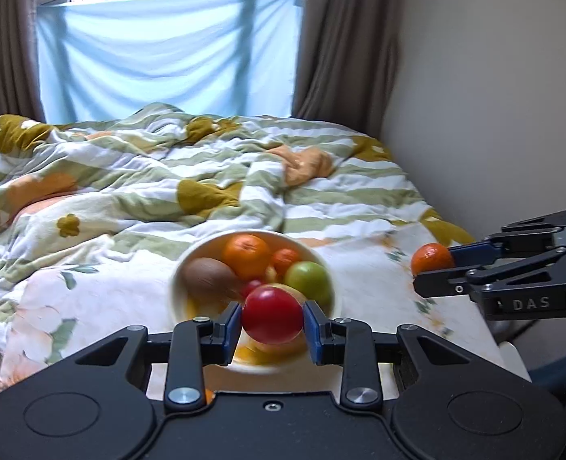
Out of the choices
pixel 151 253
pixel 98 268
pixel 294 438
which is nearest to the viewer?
pixel 294 438

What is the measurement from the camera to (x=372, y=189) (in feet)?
2.957

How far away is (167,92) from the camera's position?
1275 millimetres

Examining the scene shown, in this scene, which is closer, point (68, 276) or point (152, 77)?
point (68, 276)

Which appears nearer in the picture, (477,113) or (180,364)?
(180,364)

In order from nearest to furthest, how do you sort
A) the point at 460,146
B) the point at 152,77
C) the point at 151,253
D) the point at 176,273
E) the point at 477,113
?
the point at 176,273 → the point at 151,253 → the point at 477,113 → the point at 460,146 → the point at 152,77

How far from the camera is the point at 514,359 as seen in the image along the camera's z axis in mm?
280

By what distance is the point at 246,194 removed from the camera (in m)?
0.723

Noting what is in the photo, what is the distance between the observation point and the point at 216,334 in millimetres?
104

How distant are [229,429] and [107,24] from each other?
1.552 m

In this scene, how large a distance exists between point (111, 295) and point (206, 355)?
0.296 meters

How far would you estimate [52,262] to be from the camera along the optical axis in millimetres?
552

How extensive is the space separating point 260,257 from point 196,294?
3.33 inches

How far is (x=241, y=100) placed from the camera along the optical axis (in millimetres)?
1413

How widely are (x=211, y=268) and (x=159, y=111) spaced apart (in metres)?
1.047

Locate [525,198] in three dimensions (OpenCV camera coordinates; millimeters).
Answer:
(687, -96, 645)

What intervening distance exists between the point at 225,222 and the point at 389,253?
344 millimetres

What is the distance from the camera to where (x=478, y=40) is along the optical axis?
682mm

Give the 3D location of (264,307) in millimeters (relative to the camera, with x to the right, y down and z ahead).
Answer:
(-8, 35, 134)

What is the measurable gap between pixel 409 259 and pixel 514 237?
25.8cm

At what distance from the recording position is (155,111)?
43.59 inches

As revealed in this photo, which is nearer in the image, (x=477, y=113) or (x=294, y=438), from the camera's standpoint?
(x=294, y=438)

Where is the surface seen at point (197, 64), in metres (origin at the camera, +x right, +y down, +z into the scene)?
(-0.398, -0.785, 1.233)
